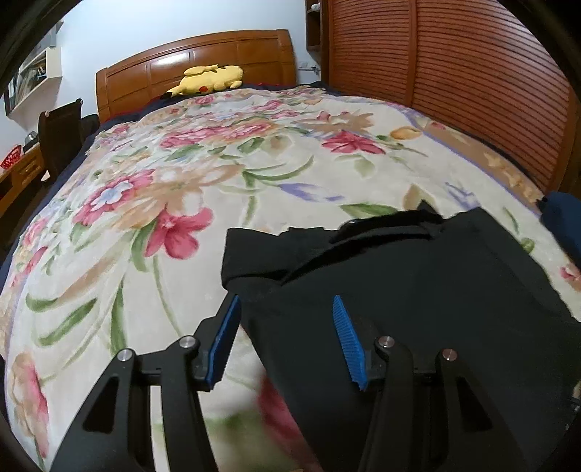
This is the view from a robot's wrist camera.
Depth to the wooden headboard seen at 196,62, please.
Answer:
roughly 40.5 in
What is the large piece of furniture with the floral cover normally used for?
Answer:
It is a bed, normally used for sleeping or resting.
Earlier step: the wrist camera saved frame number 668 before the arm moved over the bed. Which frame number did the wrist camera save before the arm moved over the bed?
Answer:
The wrist camera saved frame number 668.
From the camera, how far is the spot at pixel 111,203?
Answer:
roughly 12.6 in
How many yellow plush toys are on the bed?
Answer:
One
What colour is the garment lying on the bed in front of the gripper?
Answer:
The garment is black.
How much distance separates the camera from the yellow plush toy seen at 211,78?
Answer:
roughly 39.3 in
